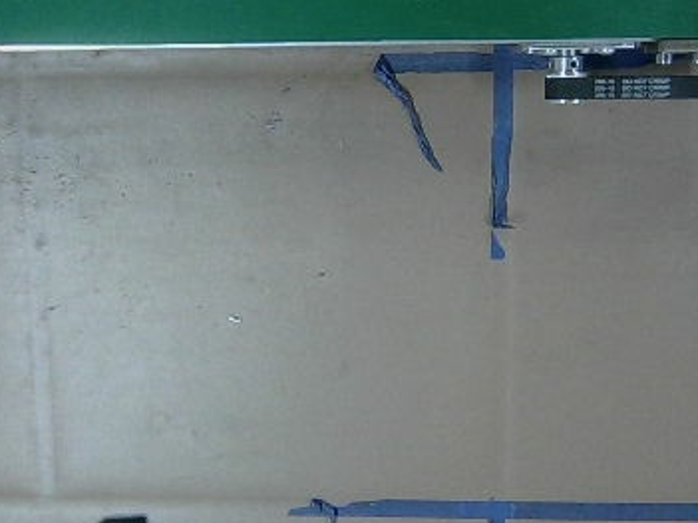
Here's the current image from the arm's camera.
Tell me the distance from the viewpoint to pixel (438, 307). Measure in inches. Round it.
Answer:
roughly 19 in
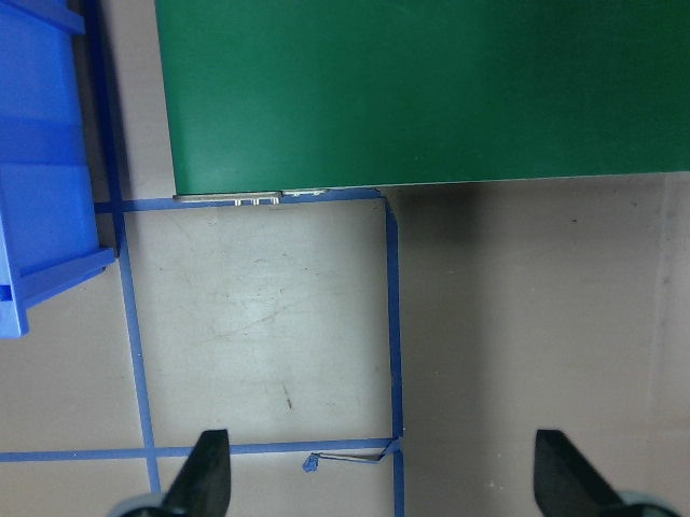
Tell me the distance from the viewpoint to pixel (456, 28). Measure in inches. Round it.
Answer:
roughly 14 in
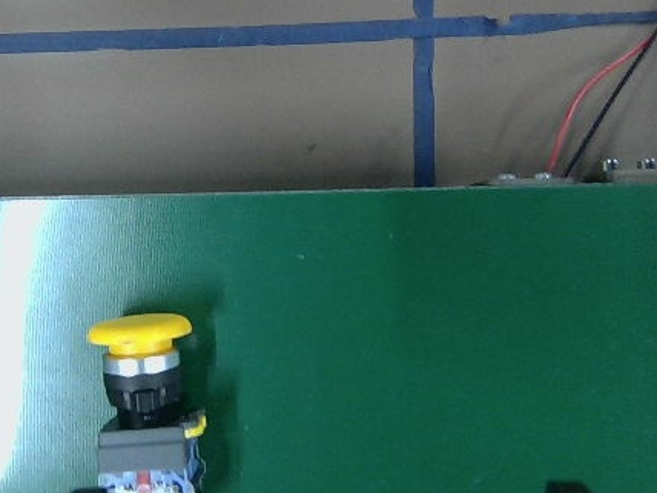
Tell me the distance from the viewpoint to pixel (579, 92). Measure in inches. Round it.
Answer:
roughly 14 in
